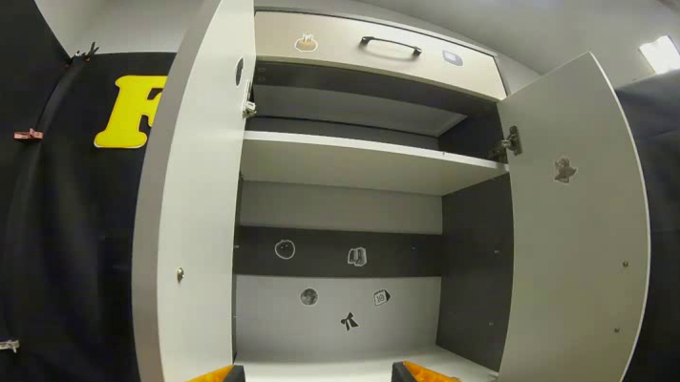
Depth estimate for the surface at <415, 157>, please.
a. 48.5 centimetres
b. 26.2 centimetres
a
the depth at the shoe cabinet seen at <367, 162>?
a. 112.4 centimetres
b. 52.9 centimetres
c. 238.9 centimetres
b
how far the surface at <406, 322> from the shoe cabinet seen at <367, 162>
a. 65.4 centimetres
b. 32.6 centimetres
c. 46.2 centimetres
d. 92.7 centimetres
c
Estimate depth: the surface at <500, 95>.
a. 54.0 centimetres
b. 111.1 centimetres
a
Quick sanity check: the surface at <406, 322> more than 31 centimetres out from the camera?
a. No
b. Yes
b
